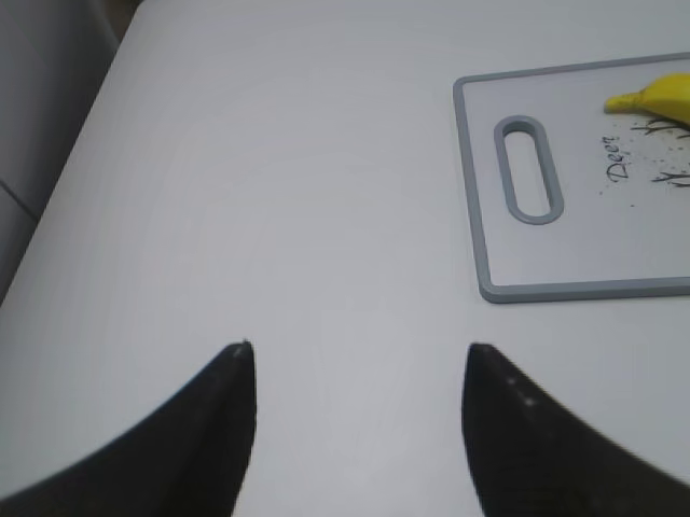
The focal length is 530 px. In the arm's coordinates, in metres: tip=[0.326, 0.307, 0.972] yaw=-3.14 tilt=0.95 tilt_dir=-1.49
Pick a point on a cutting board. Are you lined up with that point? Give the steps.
Cutting board: at (578, 204)
Spot straight below the gripper: (391, 514)
Gap right in the image ≈ 0.145 m
Gap up in the image ≈ 0.205 m
Image right, in the arm's axes = (cos(yaw), sin(yaw)) = (cos(-3.14), sin(-3.14)) = (-1.000, -0.002)
Image up, in the arm's axes = (-sin(yaw), cos(yaw)) = (0.002, -1.000)
Move = gap right · image right + gap up · image up = 0.145 · (-1.000, -0.002) + 0.205 · (0.002, -1.000) = (-0.145, -0.205) m
Goal = tip + move = (0.326, 0.307) + (-0.145, -0.205) = (0.181, 0.102) m
Length of the move = √((-0.145)² + (-0.205)²) = 0.251 m
Lined up (within 0.02 m)? 0.251 ≥ 0.02, so no
